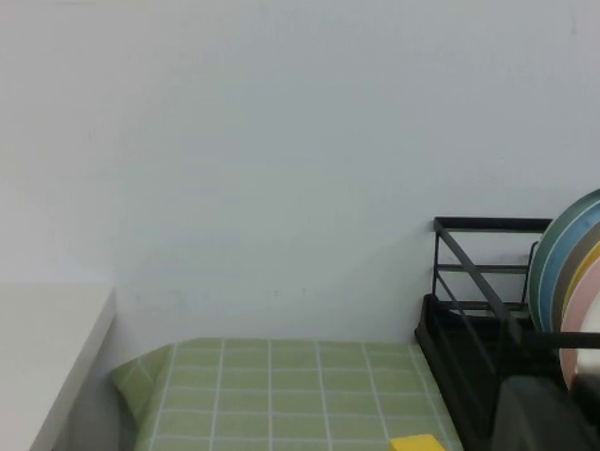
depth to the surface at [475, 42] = 747 mm
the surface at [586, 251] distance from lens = 634 mm
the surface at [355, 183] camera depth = 784 mm
